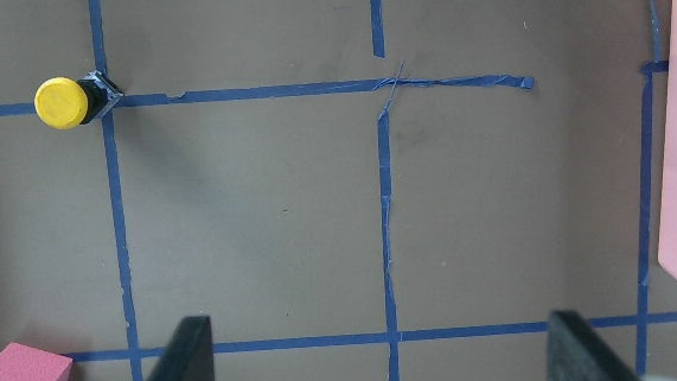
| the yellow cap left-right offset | Left 0.22 metres. |
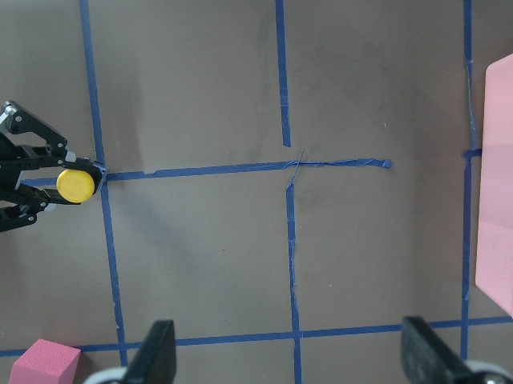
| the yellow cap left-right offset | Left 0.21 metres. |
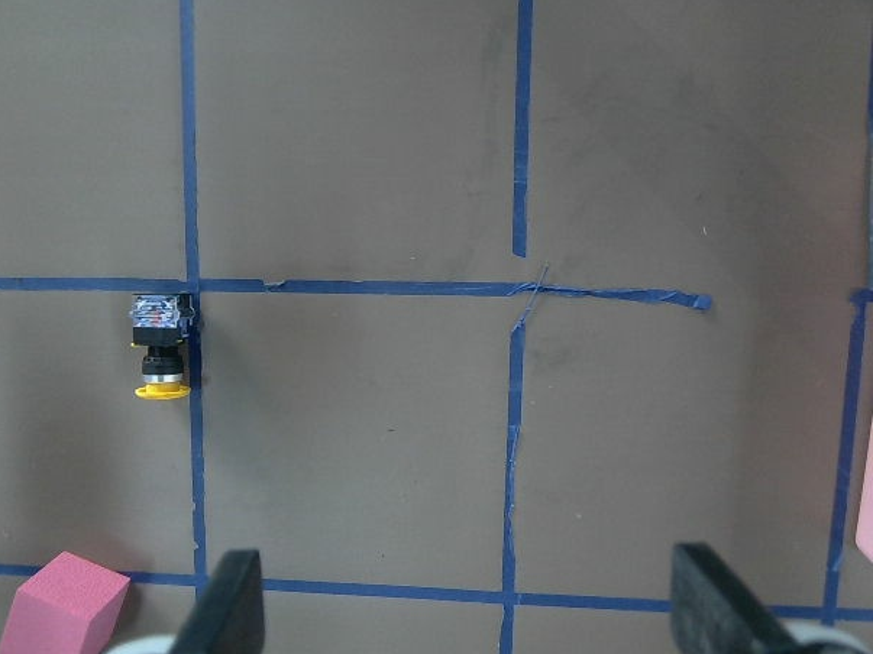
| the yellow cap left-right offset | Left 0.20 metres. |
